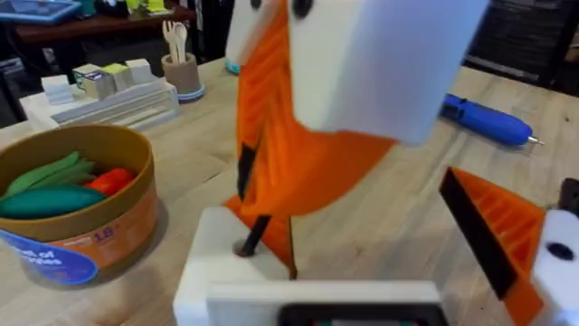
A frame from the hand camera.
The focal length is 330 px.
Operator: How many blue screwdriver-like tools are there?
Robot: One
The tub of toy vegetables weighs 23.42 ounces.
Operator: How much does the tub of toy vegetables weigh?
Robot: 23.42 ounces
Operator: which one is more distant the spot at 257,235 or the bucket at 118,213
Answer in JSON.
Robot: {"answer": "bucket"}
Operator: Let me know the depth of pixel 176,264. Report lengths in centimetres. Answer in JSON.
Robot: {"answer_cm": 32.9}
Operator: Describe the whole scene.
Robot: A light wooden table is seen from behind an orange and white gripper that fills much of the view. On the left is a round tub of green and red toy vegetables, with a row of small blocks on a white object and a cup of utensils behind it. A blue pen-shaped tool lies on the right, and the background is dark and cluttered.
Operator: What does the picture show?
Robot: An orange and white robot gripper is over a light wooden table that holds a tub of toy vegetables, a blue tool and a few other small items.
